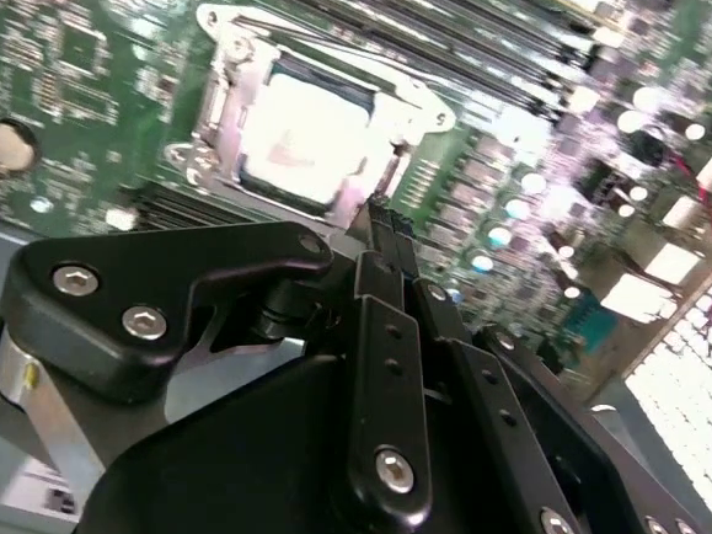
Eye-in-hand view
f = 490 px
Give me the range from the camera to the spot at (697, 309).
191 millimetres.
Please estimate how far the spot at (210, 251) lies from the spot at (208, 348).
20 millimetres.
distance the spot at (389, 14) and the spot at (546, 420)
144 millimetres.
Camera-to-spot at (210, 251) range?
92 millimetres.
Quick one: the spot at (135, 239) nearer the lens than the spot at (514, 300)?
Yep.
